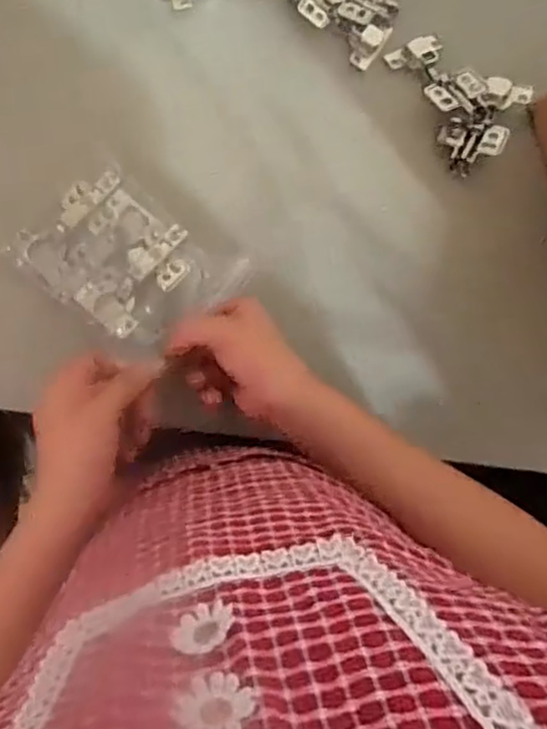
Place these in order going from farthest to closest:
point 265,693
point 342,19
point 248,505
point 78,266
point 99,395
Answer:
1. point 342,19
2. point 78,266
3. point 99,395
4. point 248,505
5. point 265,693

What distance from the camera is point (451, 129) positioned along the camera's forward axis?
58.7 cm

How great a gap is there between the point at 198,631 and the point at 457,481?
0.733ft

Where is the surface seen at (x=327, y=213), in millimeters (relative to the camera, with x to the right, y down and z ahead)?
(46, -141, 563)

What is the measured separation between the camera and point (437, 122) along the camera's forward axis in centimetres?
59.0

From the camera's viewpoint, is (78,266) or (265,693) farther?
(78,266)

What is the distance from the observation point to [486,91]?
585 millimetres

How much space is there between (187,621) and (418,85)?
1.673 feet

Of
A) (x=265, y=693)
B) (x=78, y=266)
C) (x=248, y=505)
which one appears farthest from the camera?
(x=78, y=266)

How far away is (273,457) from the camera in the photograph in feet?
1.525

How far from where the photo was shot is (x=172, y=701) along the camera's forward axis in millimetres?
252

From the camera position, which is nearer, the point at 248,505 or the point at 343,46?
the point at 248,505

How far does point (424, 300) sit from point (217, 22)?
325mm

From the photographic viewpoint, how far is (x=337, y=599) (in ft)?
0.944

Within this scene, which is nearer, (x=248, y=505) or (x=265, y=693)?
(x=265, y=693)

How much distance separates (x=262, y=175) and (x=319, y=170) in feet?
0.181

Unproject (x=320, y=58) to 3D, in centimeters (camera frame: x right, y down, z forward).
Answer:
(4.6, -29.8, 56.9)

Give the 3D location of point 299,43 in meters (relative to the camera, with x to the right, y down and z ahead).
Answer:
(0.026, -0.310, 0.560)

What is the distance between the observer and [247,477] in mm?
428

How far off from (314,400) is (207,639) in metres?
0.207

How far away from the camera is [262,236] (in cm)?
55.0

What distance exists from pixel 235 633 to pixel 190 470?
0.617 ft

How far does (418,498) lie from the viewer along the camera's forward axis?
1.429ft
